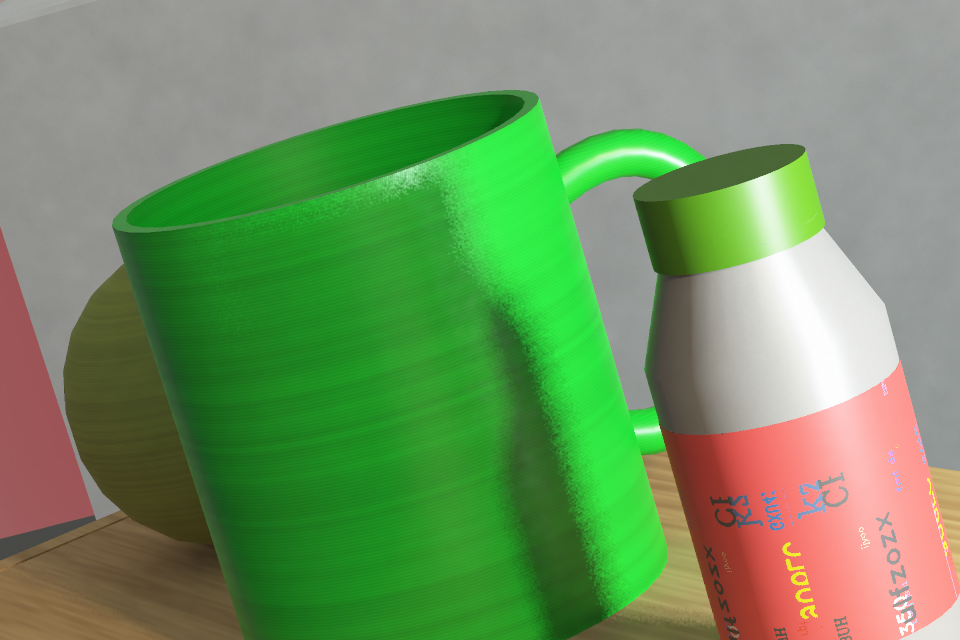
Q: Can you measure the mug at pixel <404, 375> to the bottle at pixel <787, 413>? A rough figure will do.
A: 11 centimeters.
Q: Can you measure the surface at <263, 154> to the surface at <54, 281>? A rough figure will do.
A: 135 centimeters.
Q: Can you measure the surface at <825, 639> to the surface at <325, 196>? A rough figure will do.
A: 14 centimeters.
